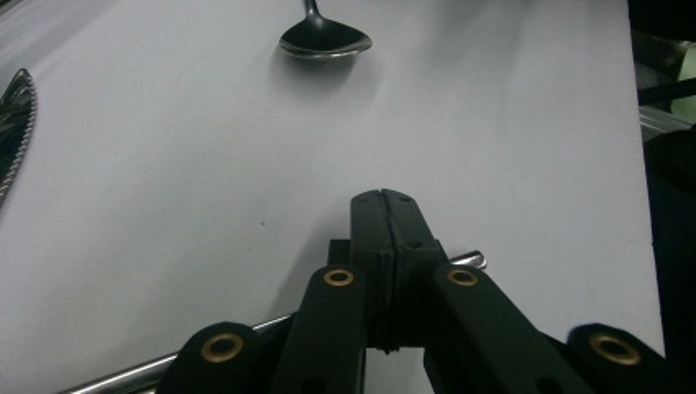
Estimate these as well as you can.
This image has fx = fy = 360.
Input: Estimate depth: the point at (545, 43).
Options: 18 cm | 45 cm | 11 cm | 28 cm
Output: 18 cm
Input: Estimate depth: the point at (619, 160).
Options: 15 cm | 7 cm | 32 cm | 68 cm
Output: 15 cm
Input: Estimate depth: the point at (201, 235).
Options: 5 cm | 11 cm | 23 cm
Output: 11 cm
Input: Estimate depth: the point at (150, 164).
Options: 12 cm | 9 cm
Output: 12 cm
Input: Estimate depth: the point at (601, 235).
Options: 9 cm | 13 cm | 29 cm | 19 cm
Output: 13 cm
Input: Estimate depth: the point at (342, 30).
Options: 15 cm | 9 cm | 25 cm
Output: 15 cm
Input: From the camera, how far is the point at (555, 263)?
Options: 12 cm | 7 cm | 4 cm
Output: 12 cm
